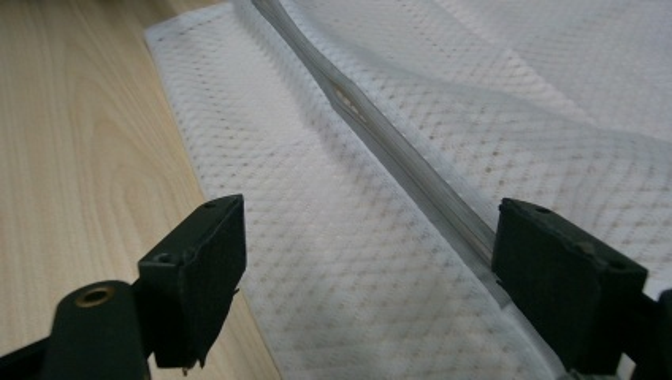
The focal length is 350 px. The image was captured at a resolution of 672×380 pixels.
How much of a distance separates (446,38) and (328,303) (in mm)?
171

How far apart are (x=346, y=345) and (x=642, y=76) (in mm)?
212

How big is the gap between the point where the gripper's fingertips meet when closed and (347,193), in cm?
4.0

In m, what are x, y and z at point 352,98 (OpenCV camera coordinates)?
(0.008, -0.043, 0.162)

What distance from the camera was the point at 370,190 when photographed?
152 mm

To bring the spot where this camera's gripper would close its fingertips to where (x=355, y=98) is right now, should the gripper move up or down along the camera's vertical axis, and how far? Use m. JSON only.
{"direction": "up", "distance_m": 0.049}

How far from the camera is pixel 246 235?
14.1 centimetres

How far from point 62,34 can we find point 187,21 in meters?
0.083

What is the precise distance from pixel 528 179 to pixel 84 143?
0.698ft

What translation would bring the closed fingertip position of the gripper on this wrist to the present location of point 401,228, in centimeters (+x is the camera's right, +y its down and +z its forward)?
(1.8, 0.9, 2.9)

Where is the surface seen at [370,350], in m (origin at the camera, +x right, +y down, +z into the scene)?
(0.012, 0.055, 0.117)

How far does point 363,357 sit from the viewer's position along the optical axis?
0.380 ft

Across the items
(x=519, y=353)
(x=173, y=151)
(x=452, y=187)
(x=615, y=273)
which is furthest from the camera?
(x=173, y=151)

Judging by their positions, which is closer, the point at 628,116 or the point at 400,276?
the point at 400,276

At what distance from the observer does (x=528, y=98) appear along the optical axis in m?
0.179

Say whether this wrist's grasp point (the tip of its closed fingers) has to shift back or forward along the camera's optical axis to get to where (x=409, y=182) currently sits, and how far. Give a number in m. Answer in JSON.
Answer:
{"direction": "forward", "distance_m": 0.033}

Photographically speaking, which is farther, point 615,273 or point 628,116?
point 628,116

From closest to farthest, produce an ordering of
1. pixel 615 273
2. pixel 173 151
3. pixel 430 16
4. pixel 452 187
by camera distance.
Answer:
pixel 615 273, pixel 452 187, pixel 173 151, pixel 430 16

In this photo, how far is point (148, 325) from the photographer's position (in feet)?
0.208

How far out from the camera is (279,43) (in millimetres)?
202

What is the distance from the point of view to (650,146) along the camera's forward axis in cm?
15.9

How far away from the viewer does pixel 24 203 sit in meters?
0.155

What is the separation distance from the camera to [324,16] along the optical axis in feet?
0.727

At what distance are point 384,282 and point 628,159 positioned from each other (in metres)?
0.128

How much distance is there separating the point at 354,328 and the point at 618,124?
0.163 m

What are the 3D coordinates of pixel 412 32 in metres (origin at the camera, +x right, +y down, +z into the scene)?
(0.048, -0.097, 0.211)
